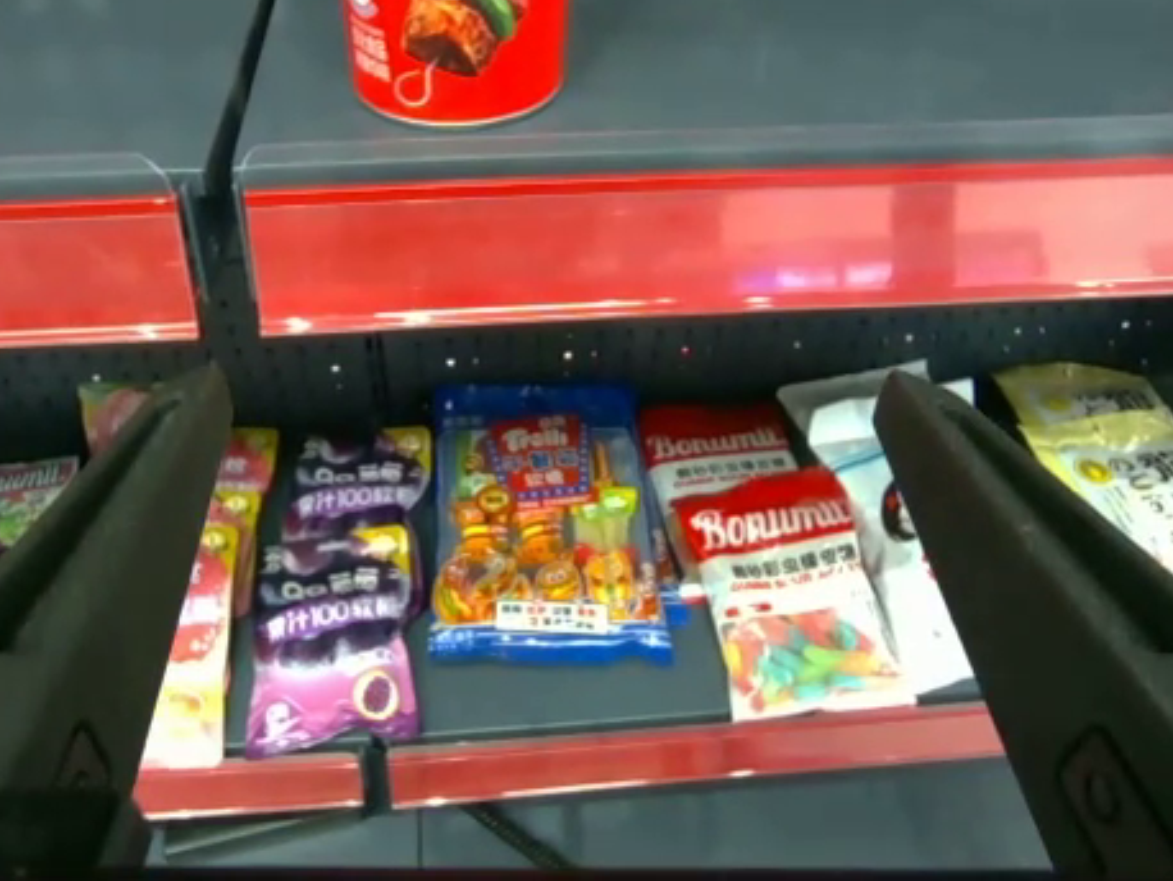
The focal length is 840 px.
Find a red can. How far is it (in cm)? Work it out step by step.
Location: (454, 19)
Endpoints: (349, 42), (564, 42)
Size in the image = 564 − 349 = 215 px
True size ≈ 6.9 cm
Distance from the camera = focal length × true size / size in the image = 840 × 6.9 / 215 = 27.0 cm
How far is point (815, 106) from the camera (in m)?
0.278
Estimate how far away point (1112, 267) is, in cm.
29.4
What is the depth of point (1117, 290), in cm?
30.0
